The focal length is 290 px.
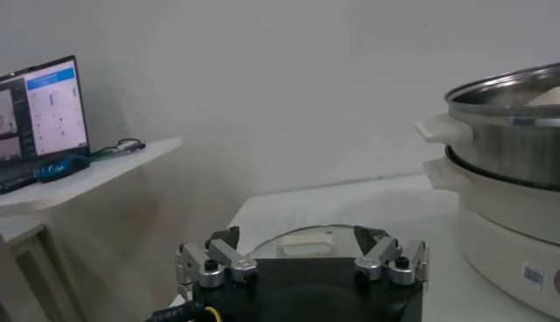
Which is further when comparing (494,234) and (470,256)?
(470,256)

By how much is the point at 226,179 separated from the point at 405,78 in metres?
0.52

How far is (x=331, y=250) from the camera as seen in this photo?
388 millimetres

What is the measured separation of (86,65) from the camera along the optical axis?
79.1 centimetres

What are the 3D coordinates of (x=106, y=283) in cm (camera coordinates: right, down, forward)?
(-64.8, 44.1, 104.5)

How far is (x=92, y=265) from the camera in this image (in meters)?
1.03

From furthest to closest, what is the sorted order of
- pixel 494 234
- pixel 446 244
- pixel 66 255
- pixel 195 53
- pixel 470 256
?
pixel 66 255 → pixel 195 53 → pixel 446 244 → pixel 470 256 → pixel 494 234

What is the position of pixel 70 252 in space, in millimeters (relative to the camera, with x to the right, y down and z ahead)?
(-772, 322, 1034)

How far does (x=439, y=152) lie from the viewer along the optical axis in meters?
0.67

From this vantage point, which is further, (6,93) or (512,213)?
(6,93)

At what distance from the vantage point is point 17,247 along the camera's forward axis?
983 mm

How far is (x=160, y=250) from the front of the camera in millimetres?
936

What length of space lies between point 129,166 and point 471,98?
56.0 cm

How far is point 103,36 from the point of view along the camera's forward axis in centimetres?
75.3

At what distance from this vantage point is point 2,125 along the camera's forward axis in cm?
80.2

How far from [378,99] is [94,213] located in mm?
946

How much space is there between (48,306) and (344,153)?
47.25 inches

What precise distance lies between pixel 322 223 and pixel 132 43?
660 millimetres

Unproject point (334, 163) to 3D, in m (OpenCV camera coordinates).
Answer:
(0.131, -0.001, 0.726)

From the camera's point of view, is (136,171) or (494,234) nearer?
(494,234)

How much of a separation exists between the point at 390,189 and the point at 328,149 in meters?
0.17

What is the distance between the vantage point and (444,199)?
55.4 centimetres

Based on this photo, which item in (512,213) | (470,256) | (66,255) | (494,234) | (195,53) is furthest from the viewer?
(66,255)
